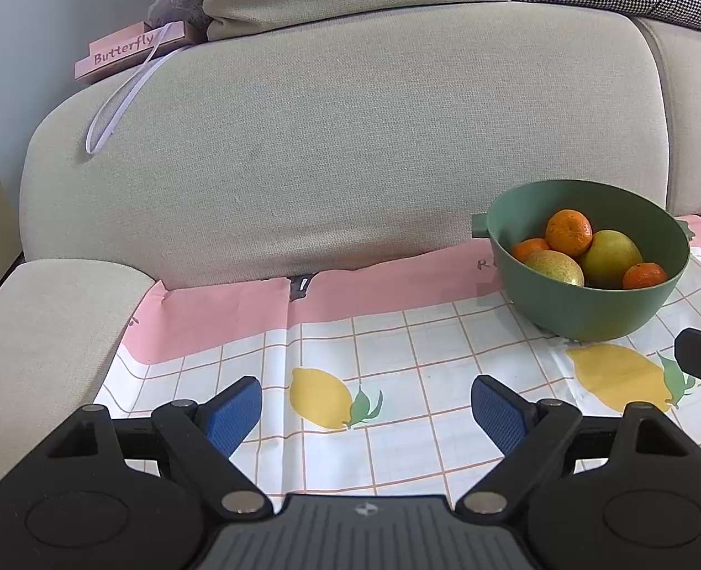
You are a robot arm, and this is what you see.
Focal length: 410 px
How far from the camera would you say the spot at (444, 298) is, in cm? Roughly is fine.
Around 40 cm.
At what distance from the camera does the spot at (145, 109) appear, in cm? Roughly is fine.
Around 44 cm.
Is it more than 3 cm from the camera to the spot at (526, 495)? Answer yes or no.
Yes.
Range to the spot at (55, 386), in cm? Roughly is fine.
Around 34 cm.
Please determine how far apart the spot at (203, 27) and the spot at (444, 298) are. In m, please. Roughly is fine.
Around 0.49 m.
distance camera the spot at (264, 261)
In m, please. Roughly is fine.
Around 0.50 m.
